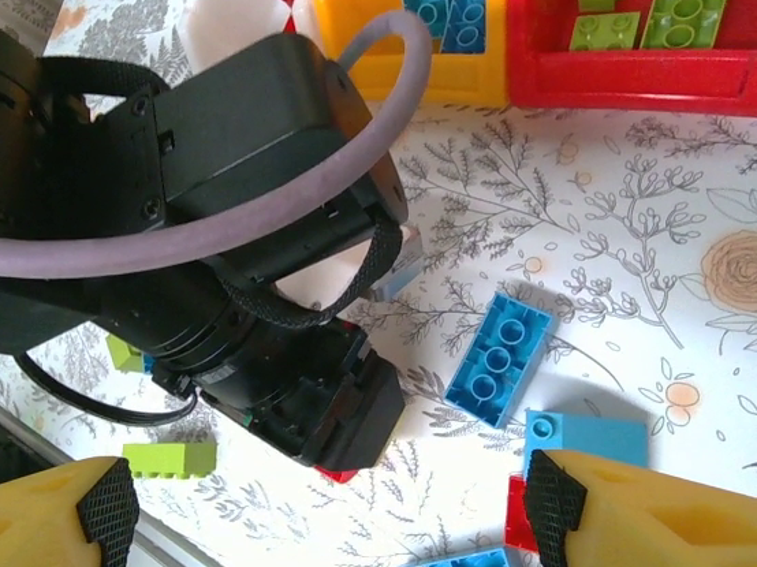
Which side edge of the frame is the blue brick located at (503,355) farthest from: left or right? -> Left.
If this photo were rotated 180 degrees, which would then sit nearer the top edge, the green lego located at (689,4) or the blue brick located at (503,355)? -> The blue brick.
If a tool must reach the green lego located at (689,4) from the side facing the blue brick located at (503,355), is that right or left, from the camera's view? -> Left.
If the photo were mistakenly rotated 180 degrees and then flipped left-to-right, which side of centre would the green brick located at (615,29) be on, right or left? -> Right.
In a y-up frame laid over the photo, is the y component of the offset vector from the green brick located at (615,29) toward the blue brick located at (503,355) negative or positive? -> Negative.
